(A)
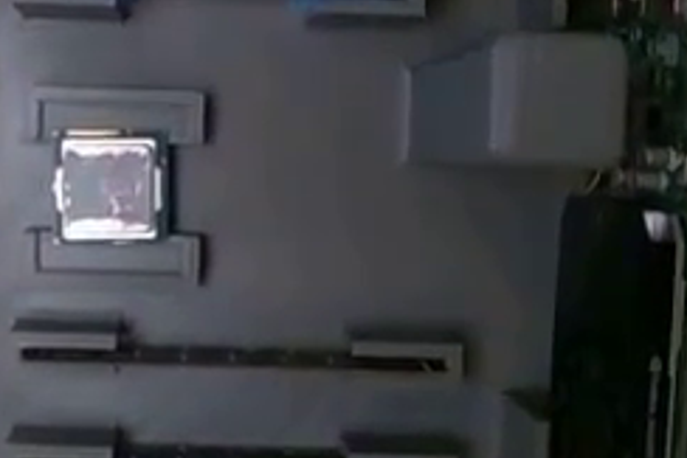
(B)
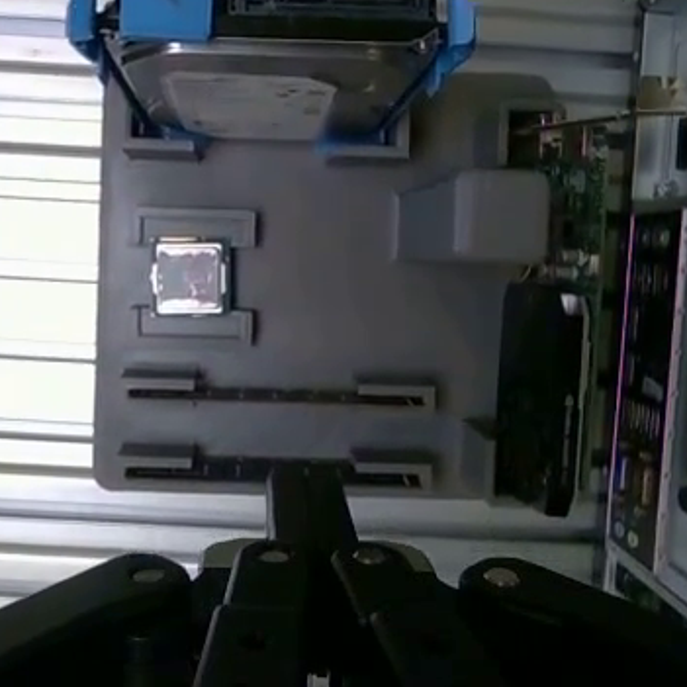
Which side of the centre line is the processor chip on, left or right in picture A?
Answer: left
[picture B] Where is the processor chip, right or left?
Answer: left
